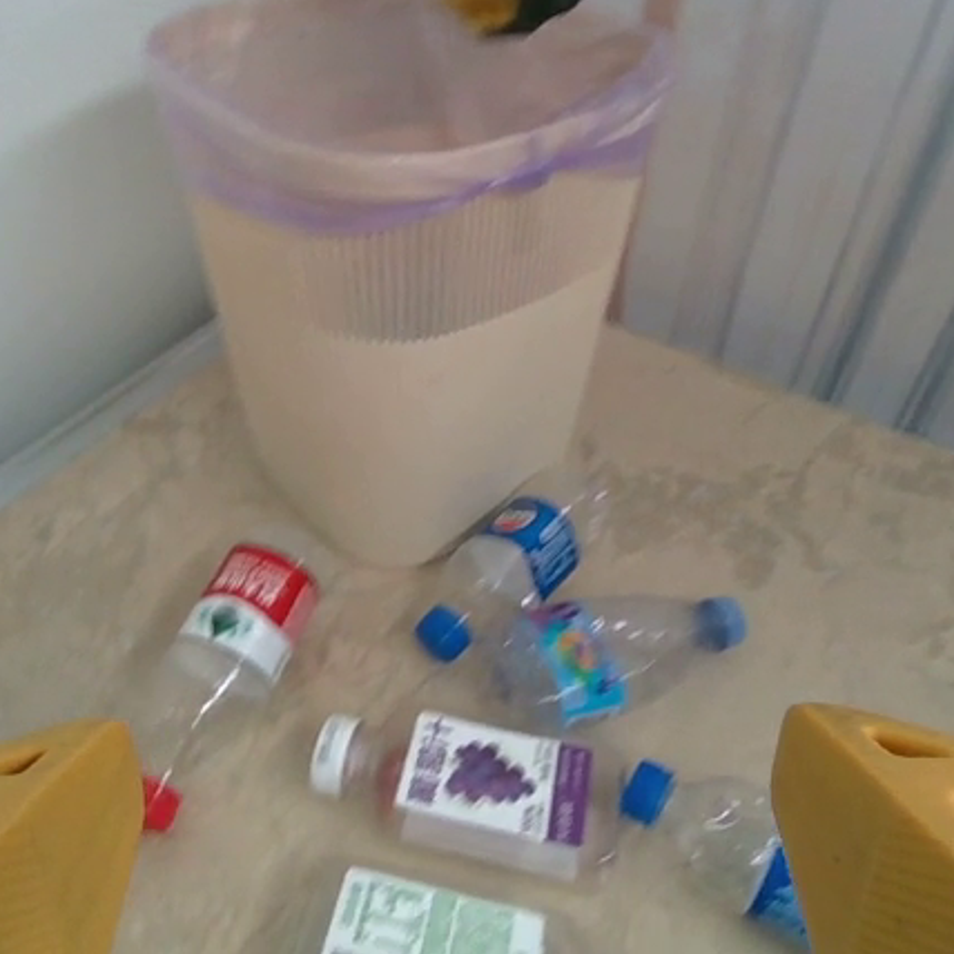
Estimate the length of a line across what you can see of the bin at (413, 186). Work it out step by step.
Real size ≈ 25.0 cm
Edges: (217, 310), (634, 196)
Size in the image = √((634 − 217)² + (310 − 196)²) = 432 px
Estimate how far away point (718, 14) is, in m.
0.664
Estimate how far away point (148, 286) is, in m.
0.786
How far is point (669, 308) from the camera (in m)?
0.835
